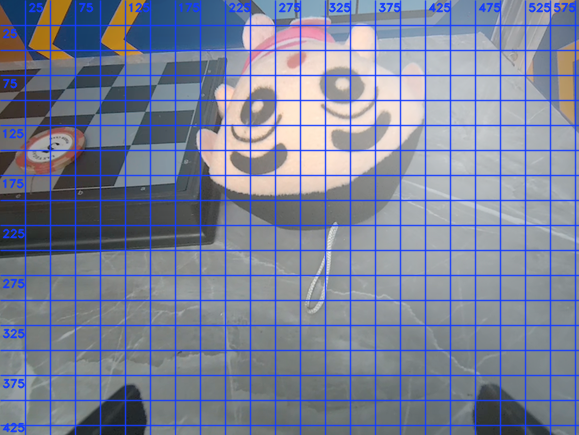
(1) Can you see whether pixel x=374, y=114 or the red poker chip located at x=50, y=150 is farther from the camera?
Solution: red poker chip located at x=50, y=150
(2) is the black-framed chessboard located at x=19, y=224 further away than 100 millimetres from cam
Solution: yes
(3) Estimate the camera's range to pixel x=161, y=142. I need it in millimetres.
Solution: 226
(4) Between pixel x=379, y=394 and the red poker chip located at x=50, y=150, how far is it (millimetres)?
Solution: 236
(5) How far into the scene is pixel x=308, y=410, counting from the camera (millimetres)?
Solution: 158
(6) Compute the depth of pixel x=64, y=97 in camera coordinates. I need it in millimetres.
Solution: 266
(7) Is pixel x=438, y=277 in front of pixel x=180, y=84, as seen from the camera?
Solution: yes
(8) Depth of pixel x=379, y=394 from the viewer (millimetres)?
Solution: 160
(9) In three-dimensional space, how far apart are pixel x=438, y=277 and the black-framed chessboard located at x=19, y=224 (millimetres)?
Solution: 248
